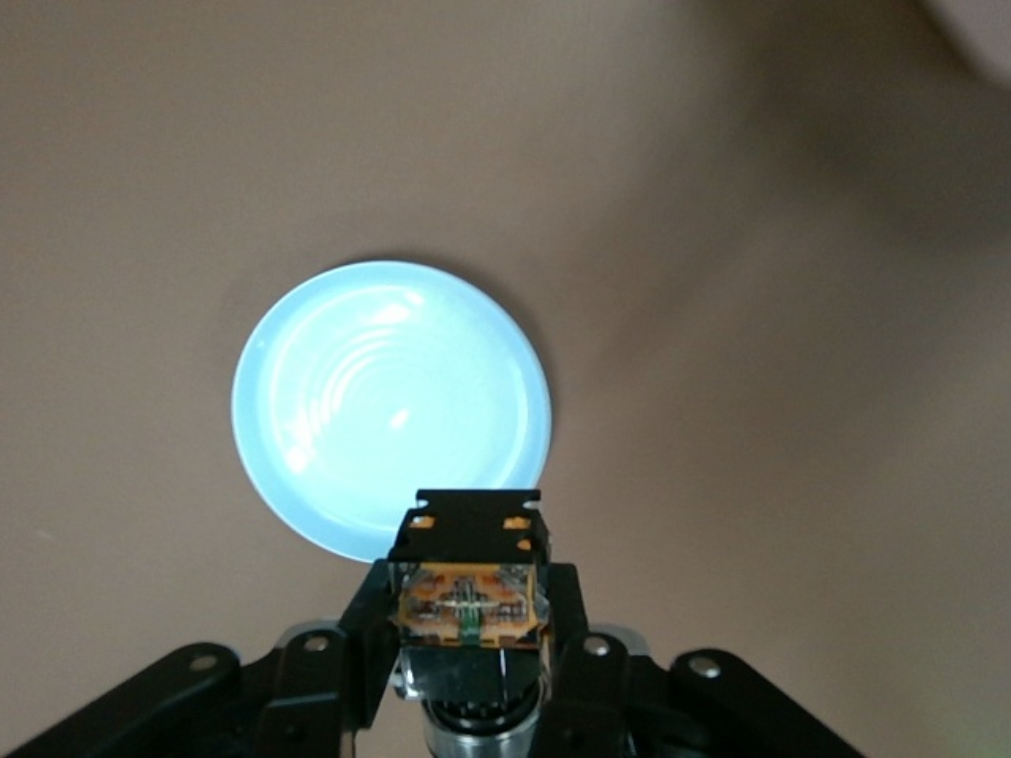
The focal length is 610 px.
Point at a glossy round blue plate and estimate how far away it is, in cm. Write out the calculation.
Pixel: (387, 379)
Edge pixels: (246, 465), (521, 335)
Span in pixels = sqrt((521 - 246)**2 + (465 - 335)**2) = 304 px
Real span ~ 18.1 cm
Depth = focal length * real span / span in pixels = 610 * 18.1 / 304 = 36.3 cm
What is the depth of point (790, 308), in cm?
36.2
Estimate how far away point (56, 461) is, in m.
0.381
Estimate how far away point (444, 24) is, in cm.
32.4
